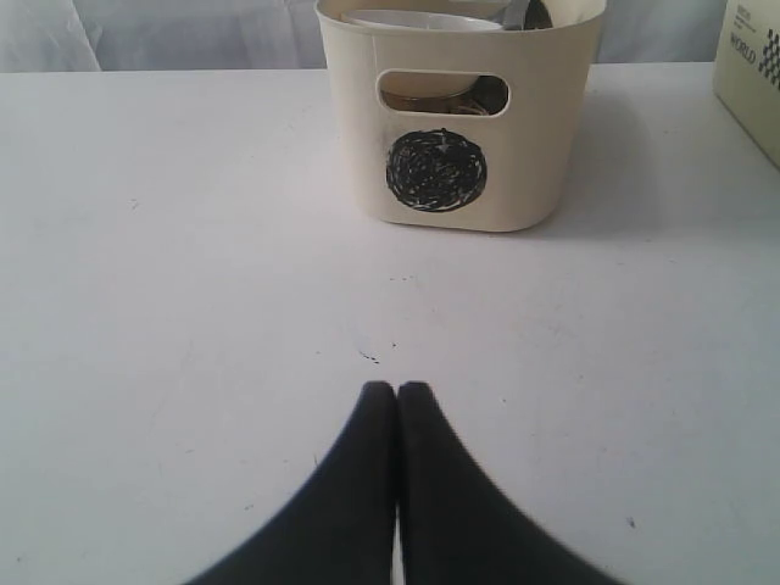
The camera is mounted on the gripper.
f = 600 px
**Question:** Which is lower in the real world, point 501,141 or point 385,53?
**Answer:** Point 501,141

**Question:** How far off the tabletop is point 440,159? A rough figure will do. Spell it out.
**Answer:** Six centimetres

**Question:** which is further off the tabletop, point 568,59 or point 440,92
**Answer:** Point 568,59

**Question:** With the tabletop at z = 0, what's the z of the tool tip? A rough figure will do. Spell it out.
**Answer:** Fifteen centimetres

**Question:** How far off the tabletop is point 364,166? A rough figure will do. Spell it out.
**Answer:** Five centimetres

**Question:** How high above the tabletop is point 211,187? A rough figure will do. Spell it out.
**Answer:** Zero centimetres

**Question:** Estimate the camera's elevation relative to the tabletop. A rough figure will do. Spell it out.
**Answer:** Twenty-five centimetres

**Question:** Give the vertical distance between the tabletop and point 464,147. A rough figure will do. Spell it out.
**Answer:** Seven centimetres

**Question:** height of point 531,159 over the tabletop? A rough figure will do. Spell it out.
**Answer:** Six centimetres

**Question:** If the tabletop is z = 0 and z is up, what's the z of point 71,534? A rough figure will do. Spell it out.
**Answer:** Zero centimetres

